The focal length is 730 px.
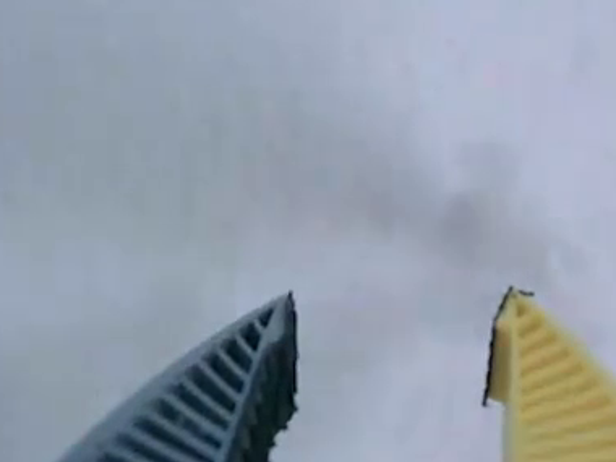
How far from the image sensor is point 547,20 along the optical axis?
0.161m

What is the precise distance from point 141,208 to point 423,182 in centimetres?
6.5

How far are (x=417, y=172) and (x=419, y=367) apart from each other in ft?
0.147

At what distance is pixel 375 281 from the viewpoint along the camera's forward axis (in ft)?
0.550

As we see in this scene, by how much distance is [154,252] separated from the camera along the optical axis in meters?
0.170

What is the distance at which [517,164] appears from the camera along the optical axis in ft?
0.539

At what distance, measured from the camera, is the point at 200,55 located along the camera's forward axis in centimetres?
16.6

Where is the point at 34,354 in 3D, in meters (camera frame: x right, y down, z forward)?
(-0.063, 0.028, 0.174)

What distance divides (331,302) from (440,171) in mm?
39

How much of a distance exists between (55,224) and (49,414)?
44 mm

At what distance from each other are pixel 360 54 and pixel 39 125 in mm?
75

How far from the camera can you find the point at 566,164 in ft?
0.538

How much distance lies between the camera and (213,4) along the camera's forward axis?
16.5 centimetres

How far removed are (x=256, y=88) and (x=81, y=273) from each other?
0.191 feet

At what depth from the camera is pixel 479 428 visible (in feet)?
0.554

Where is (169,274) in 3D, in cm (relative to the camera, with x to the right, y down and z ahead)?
(-3.2, 1.0, 17.1)

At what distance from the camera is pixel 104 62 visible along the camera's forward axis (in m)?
0.167

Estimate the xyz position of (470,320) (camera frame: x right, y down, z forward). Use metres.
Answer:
(0.038, 0.021, 0.168)
